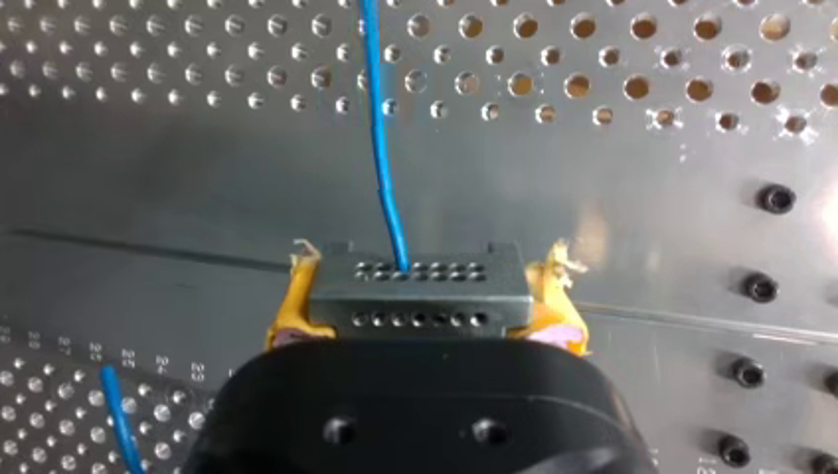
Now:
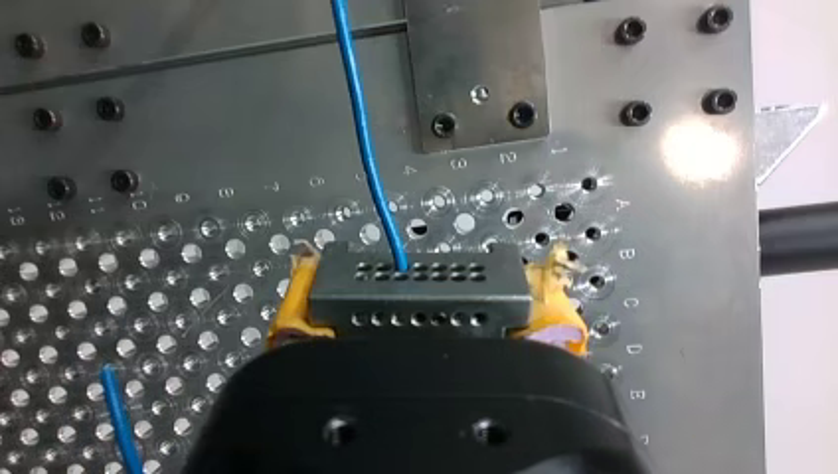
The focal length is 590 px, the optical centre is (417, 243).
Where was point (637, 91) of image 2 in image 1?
out of view
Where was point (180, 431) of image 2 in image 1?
out of view
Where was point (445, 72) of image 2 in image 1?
out of view
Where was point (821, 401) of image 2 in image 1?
out of view
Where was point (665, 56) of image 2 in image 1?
out of view
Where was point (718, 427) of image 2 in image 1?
out of view
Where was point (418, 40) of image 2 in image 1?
out of view
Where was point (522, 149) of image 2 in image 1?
out of view
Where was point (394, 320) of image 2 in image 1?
moved
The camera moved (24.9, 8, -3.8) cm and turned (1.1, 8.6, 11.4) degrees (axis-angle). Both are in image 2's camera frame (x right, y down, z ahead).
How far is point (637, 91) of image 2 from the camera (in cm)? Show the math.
Match in image 1: out of view, so can't triangulate
Estimated depth: about 23.4 cm
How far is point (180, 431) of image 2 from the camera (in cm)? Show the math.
Match in image 1: out of view, so can't triangulate
Estimated depth: about 28.0 cm
